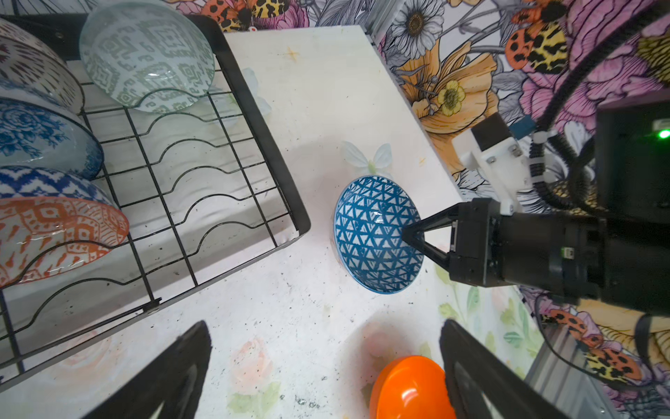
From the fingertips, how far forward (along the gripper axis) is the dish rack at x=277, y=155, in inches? The dish rack at x=277, y=155 is 8.1in ahead.
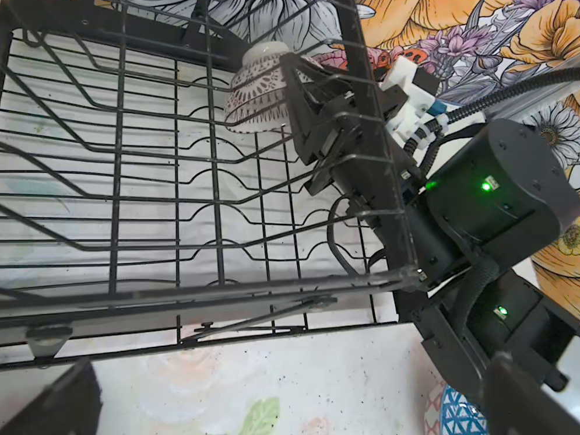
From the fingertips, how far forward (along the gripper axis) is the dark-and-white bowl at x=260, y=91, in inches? The dark-and-white bowl at x=260, y=91 is 10.8in ahead.
